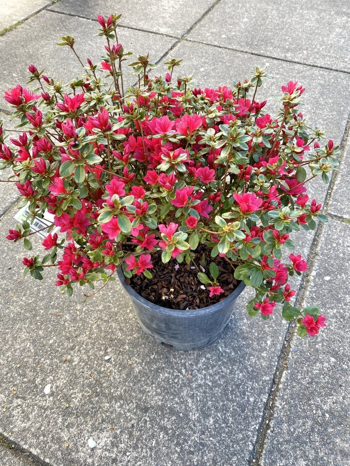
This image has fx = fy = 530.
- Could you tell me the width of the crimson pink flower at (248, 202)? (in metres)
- 0.05 m, roughly.
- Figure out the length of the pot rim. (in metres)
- Roughly 0.23 m.
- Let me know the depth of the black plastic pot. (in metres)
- Around 1.08 m.
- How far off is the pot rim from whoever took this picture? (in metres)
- Around 1.06 m.
